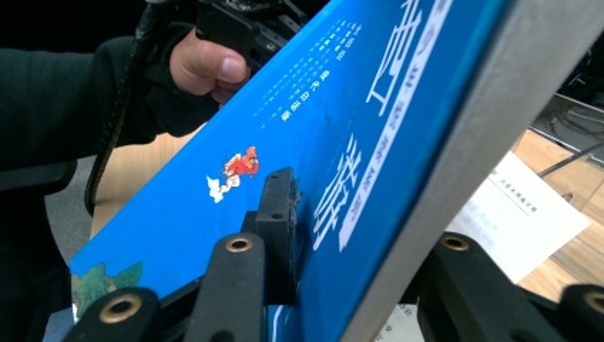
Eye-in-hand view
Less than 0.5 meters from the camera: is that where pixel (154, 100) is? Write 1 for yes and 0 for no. 1
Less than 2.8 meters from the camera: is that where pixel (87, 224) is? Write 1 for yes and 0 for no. 1
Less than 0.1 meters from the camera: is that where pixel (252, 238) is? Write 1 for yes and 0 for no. 1
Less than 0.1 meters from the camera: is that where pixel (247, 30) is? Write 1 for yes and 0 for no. 0
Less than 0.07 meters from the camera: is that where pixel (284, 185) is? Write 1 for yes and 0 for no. 0
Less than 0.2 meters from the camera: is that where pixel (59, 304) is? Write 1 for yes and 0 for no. 0
